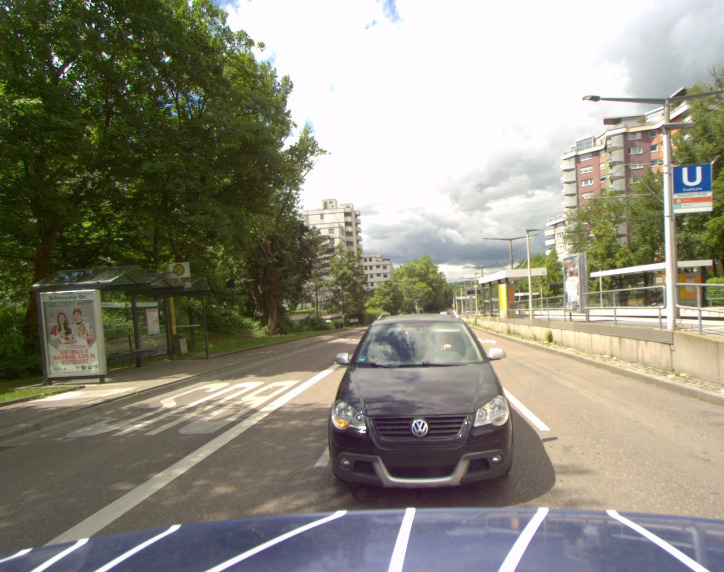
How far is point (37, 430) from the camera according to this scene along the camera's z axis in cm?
640

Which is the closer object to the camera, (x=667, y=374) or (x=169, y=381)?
(x=667, y=374)

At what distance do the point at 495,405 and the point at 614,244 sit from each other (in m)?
54.6

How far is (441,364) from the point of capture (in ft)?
13.9

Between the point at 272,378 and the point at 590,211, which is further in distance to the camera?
the point at 590,211

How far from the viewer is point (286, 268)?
29.2m

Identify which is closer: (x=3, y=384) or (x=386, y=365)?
(x=386, y=365)

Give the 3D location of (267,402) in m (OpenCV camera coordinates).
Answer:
(-1.78, 2.28, 7.77)

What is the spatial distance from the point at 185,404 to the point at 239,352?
28.6ft

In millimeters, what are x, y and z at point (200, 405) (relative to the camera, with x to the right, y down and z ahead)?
(-3080, 2356, 7975)

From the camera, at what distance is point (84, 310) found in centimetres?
989

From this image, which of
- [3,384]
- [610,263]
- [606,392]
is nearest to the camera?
[606,392]

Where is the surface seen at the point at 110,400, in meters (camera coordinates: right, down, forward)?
(-4.86, 2.28, 8.31)

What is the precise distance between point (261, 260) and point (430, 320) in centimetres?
1524

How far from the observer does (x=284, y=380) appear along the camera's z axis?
10.2m

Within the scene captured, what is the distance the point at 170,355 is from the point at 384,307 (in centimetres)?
5506

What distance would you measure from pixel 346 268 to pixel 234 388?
117ft

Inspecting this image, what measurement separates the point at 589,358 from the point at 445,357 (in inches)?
296

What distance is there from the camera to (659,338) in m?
7.09

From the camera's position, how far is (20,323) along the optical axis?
1554 centimetres

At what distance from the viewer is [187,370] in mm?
12301

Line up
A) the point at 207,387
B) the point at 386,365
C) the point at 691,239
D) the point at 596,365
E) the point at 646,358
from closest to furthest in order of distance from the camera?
the point at 386,365 < the point at 646,358 < the point at 596,365 < the point at 207,387 < the point at 691,239

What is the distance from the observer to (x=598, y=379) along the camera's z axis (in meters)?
7.82
